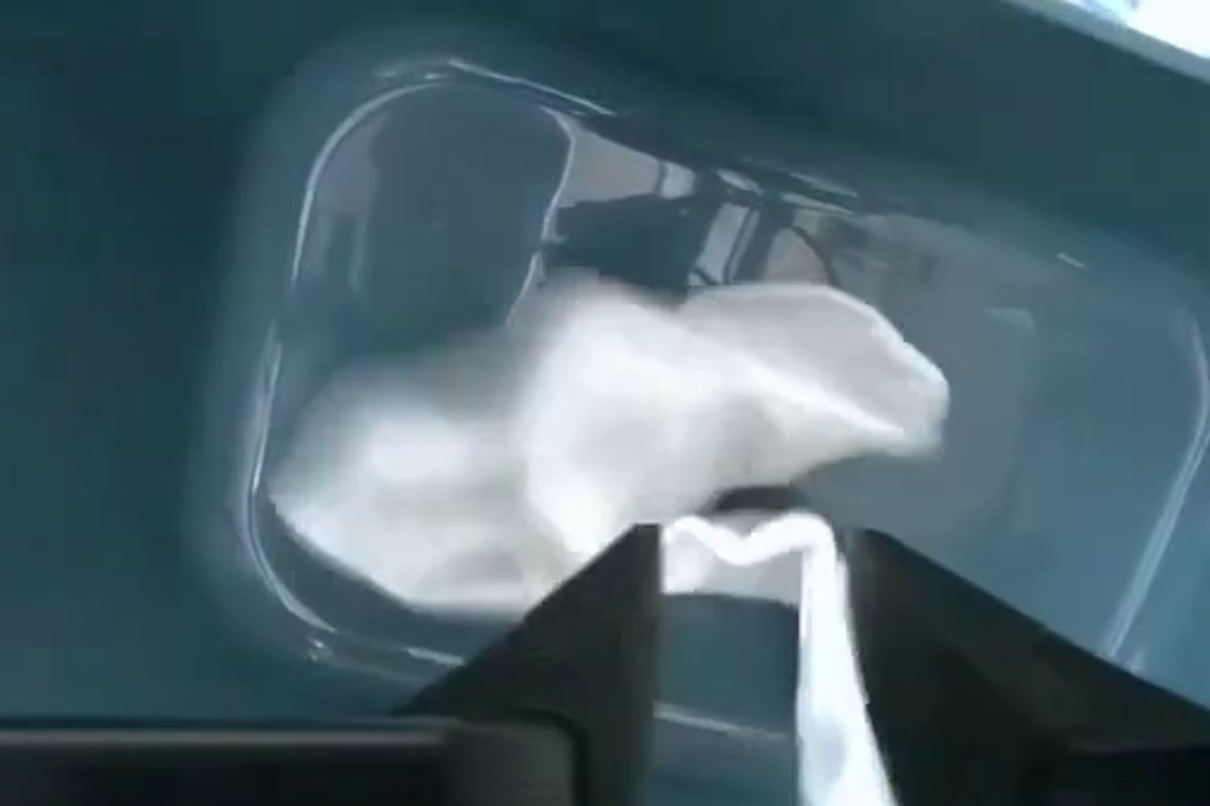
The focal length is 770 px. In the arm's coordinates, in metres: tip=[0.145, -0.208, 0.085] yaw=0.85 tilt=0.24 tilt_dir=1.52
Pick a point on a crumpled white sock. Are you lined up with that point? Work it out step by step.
Crumpled white sock: pixel (605, 429)
Spot straight below the gripper: (669, 461)
Offset right in the image ~ -0.015 m
Offset up in the image ~ 0.008 m
Image right, in the arm's axes = (cos(yaw), sin(yaw)) = (cos(0.85), sin(0.85)) = (0.660, 0.751)
Image up, in the arm's axes = (-sin(yaw), cos(yaw)) = (-0.751, 0.660)
Move = offset right * image right + offset up * image up = -0.015 * (0.660, 0.751) + 0.008 * (-0.751, 0.660) = (-0.016, -0.006) m
New position = tip + move = (0.145, -0.208) + (-0.016, -0.006) = (0.129, -0.214) m
Distance to move = sqrt((-0.016)**2 + (-0.006)**2) = 0.017 m
Lined up (within 0.02 m)? 0.017 < 0.02, so yes
